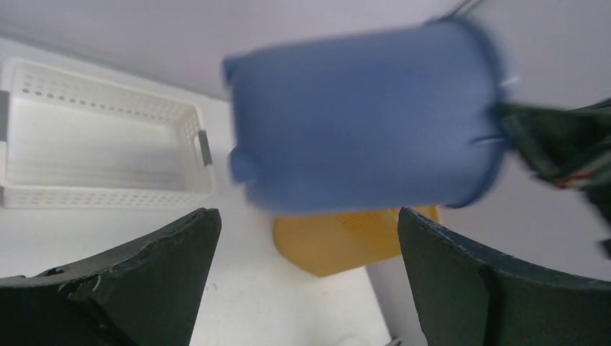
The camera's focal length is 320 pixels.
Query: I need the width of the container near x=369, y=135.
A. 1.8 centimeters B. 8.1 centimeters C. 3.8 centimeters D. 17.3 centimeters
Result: D
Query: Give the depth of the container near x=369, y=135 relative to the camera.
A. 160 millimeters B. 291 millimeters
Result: B
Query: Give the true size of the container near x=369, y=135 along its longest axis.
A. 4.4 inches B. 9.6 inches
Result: B
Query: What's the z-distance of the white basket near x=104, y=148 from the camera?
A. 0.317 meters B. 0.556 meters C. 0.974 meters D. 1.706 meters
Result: B
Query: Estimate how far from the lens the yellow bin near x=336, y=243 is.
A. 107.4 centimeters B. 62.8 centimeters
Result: B
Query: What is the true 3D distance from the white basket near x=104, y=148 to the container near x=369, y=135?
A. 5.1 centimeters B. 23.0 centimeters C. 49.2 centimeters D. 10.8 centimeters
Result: C
